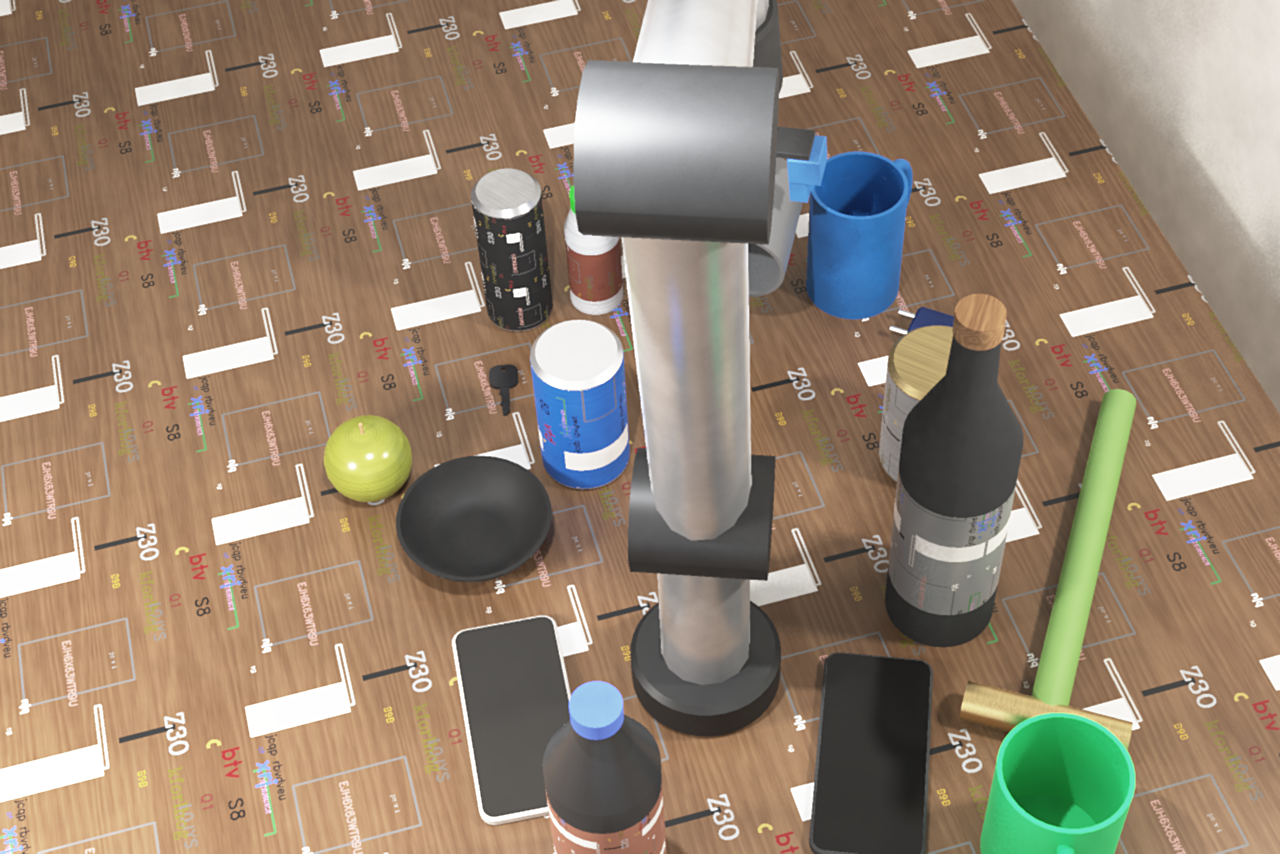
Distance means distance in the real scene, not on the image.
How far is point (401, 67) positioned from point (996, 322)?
0.802 metres

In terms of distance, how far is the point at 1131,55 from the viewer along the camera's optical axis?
1773 mm

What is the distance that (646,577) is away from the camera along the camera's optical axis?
140.3cm

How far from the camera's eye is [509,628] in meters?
1.369

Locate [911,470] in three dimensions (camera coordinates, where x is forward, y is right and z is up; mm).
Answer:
(1235, 172, -27)

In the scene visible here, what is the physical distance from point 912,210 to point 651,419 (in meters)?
0.636

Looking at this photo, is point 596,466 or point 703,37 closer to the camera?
point 703,37

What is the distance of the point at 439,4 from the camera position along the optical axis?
5.986 feet

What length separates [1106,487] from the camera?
1.408 m

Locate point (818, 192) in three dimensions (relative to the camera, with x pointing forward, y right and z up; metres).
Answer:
(1.522, 0.139, 0.183)

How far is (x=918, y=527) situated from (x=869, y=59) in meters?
0.628

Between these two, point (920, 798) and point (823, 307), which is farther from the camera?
point (823, 307)

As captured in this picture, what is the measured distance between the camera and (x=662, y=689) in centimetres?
130.2

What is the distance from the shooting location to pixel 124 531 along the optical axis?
1.446 metres

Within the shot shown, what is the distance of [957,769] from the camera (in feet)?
4.250

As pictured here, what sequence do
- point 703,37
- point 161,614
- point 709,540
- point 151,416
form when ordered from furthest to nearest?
point 151,416
point 161,614
point 709,540
point 703,37

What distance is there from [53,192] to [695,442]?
847mm
